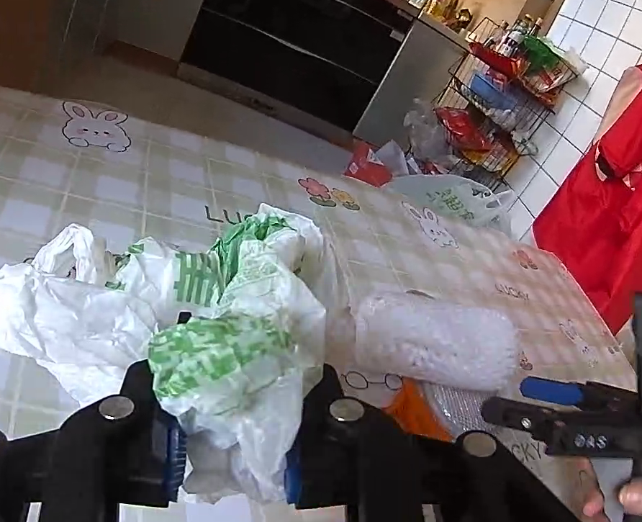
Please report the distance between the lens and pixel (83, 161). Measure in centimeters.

33.7 centimeters

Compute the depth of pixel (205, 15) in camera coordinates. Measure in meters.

1.685 meters

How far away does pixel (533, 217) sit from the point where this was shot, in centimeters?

150.9 centimeters

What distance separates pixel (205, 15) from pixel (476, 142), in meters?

1.269 meters

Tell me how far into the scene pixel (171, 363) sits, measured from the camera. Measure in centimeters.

8.1 centimeters

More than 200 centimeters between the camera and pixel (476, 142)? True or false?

false

